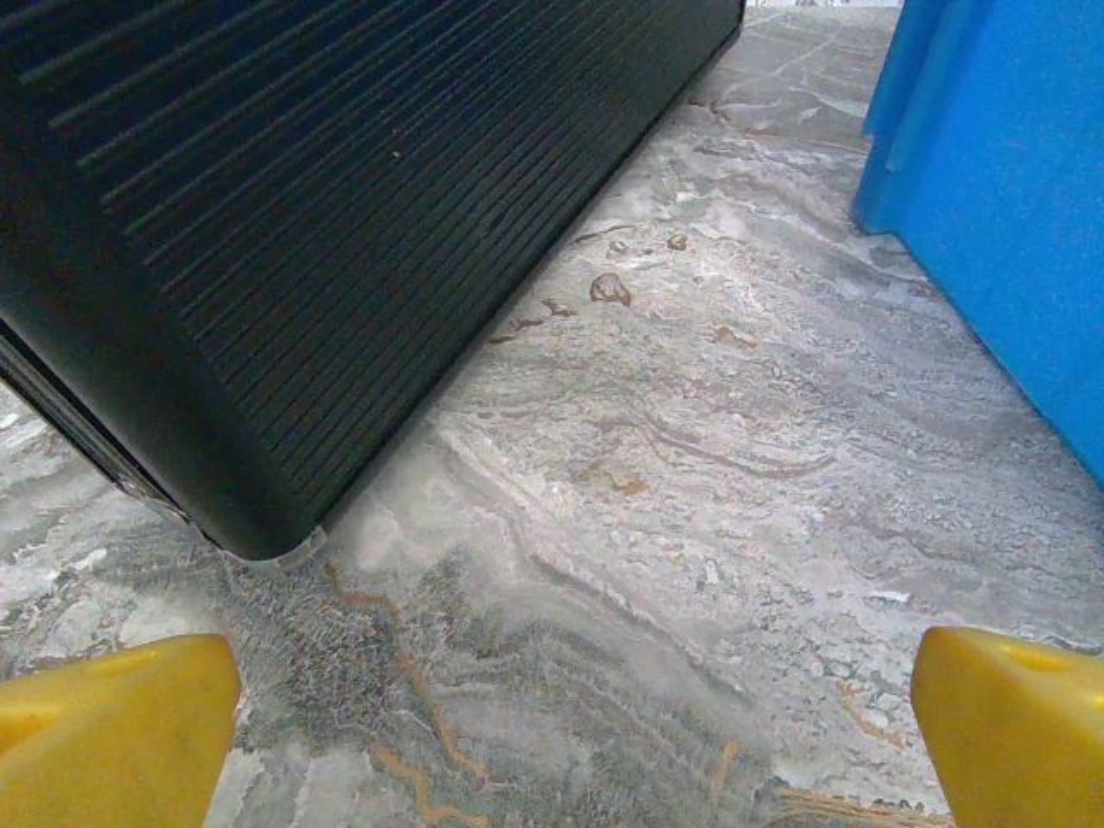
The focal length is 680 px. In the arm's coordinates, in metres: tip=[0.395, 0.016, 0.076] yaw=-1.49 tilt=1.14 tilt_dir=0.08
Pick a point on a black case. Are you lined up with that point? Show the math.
Black case: pixel (273, 206)
Spot straight below the gripper: (574, 769)
Gap right in the picture ≈ -0.047 m
Gap up in the picture ≈ 0.064 m
Picture right, in the arm's axes = (cos(yaw), sin(yaw)) = (cos(-1.49), sin(-1.49)) = (0.081, -0.997)
Picture up, in the arm's axes = (-sin(yaw), cos(yaw)) = (0.997, 0.081)
Move = gap right * picture right + gap up * picture up = -0.047 * (0.081, -0.997) + 0.064 * (0.997, 0.081) = (0.060, 0.052) m
New position = tip + move = (0.395, 0.016) + (0.060, 0.052) = (0.455, 0.068) m
Distance to move = sqrt(0.060^2 + 0.052^2) = 0.079 m
Lined up (within 0.02 m)? 0.079 >= 0.02, so no
